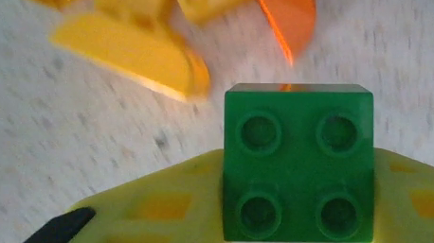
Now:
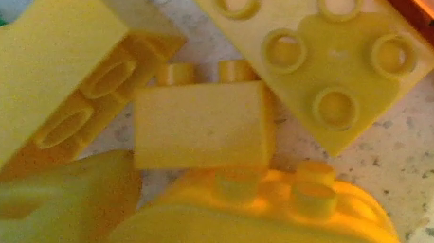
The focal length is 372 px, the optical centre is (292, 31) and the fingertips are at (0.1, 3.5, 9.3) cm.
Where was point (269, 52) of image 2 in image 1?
out of view
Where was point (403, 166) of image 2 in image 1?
[229, 48]
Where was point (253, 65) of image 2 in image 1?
out of view
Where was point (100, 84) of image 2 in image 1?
out of view
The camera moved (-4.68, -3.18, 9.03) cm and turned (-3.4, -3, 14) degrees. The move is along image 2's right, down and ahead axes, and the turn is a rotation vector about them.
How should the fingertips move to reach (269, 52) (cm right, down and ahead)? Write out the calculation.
Same point in image 1: out of view, so can't triangulate
Depth: about 8.0 cm
Right of the camera = (x - centre x) * depth / focal length = (269 - 292) * 8.0 / 372 = -0.5 cm
Down from the camera = (y - centre y) * depth / focal length = (52 - 31) * 8.0 / 372 = 0.5 cm
Offset = (right, down, depth) - fingertips = (-0.5, 0.5, 8.0) - (0.1, 3.5, 9.3) = (-0.6, -3.0, -1.3) cm
Between the fingers? no
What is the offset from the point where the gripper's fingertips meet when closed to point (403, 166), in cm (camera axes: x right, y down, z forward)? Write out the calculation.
Same point in image 1: (229, 48)
Lens distortion: small
Corrected for the turn = (229, 48) rotated by (3.4, 3, -14) degrees = (252, 38)
Disparity in x = 252 - 403 = -151 px
Pixels from centre = 252 - 292 = -40 px
Depth = (focal length * move right - pixels from centre * move ahead) / disparity = (372 * (-4.68) - (-40) * 9.03) / (-151) = (-1740.96 - (-361.2)) / (-151) = -1379.76 / (-151) = 9.1 cm
Right of the camera = (x - centre x) * depth / focal length = (403 - 292) * 9.1 / 372 = 2.7 cm
Down from the camera = (y - centre y) * depth / focal length = (166 - 31) * 9.1 / 372 = 3.3 cm
Offset = (right, down, depth) - fingertips = (2.7, 3.3, 9.1) - (0.1, 3.5, 9.3) = (2.6, -0.2, -0.2) cm
Between the fingers? maybe
